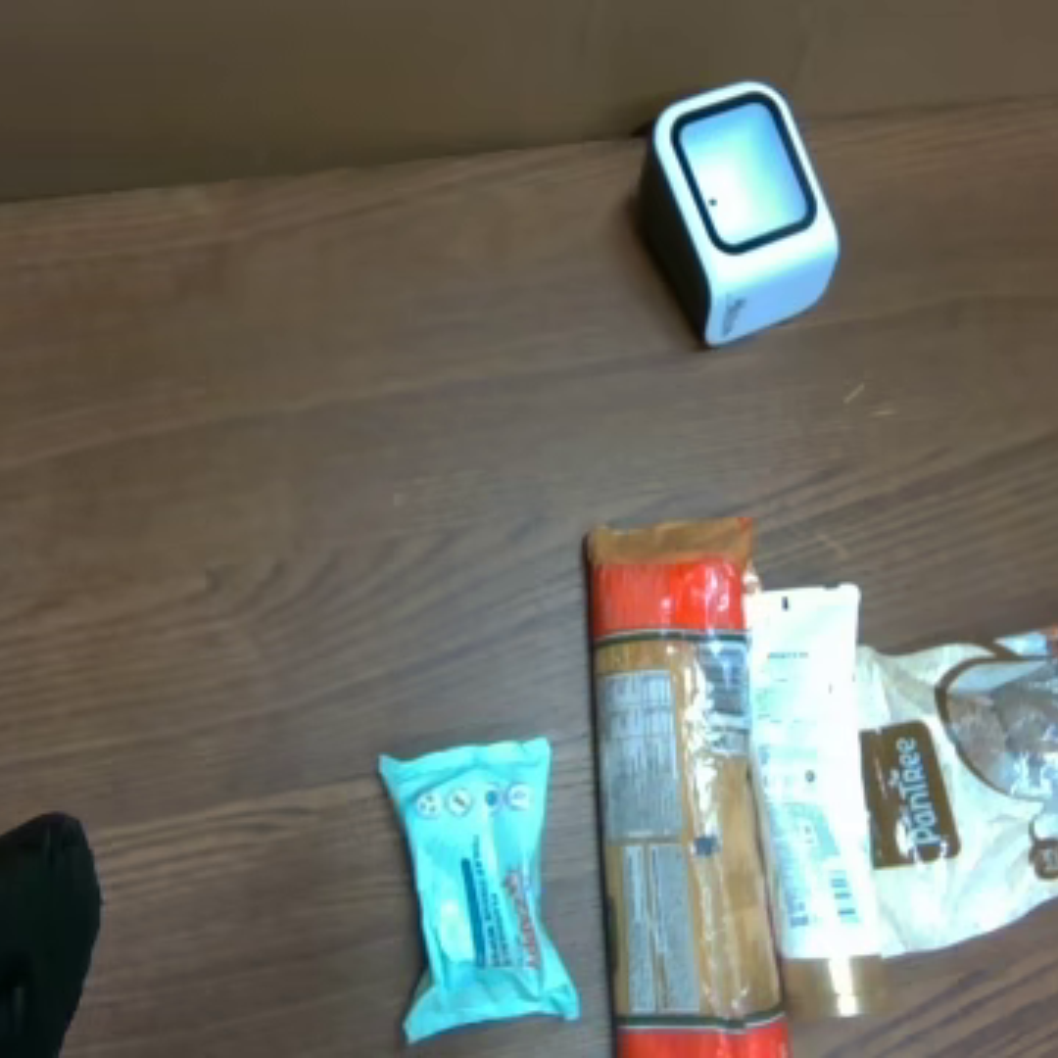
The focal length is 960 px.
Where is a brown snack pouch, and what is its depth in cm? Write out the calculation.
Position in the image: (683, 862)
Edges: (601, 798), (751, 787)
Size in pixels = sqrt((751 - 601)**2 + (798 - 787)**2) = 150 px
Physical size ~ 7.4 cm
Distance from the camera = focal length * physical size / size in pixels = 960 * 7.4 / 150 = 47.4 cm
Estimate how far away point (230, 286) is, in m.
0.575
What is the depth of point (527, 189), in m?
0.622
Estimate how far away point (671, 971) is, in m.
0.441
